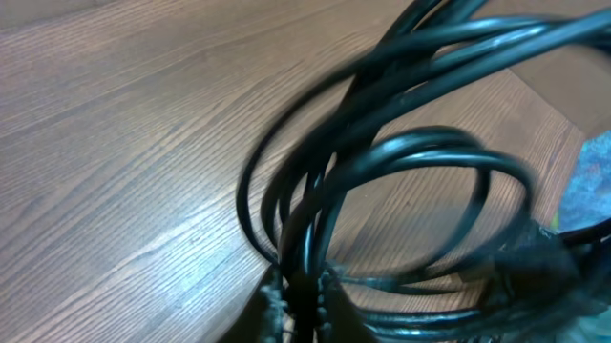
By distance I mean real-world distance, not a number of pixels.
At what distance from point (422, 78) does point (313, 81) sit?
0.499 metres

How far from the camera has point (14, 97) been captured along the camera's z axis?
15.43 inches

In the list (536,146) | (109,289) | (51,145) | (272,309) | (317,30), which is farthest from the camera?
(536,146)

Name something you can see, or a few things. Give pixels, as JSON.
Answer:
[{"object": "looped cables", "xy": [323, 191]}]

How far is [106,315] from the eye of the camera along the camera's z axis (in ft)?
1.051

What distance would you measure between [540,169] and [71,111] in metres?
0.854

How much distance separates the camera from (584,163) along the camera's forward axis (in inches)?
32.52

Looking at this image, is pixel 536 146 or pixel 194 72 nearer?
pixel 194 72

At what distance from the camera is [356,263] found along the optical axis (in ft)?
1.420

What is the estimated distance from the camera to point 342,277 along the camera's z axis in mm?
417

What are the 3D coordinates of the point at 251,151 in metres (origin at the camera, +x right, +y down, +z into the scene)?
(-0.082, -0.031, 0.461)

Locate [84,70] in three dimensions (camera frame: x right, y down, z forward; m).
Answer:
(-0.317, -0.145, 0.438)

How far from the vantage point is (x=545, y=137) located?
2.354 ft

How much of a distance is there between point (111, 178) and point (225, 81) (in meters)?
0.228

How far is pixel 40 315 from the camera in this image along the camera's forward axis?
0.305 m

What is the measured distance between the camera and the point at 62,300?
31.5 cm

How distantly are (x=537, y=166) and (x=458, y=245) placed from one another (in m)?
0.322

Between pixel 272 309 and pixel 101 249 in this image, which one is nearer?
pixel 272 309
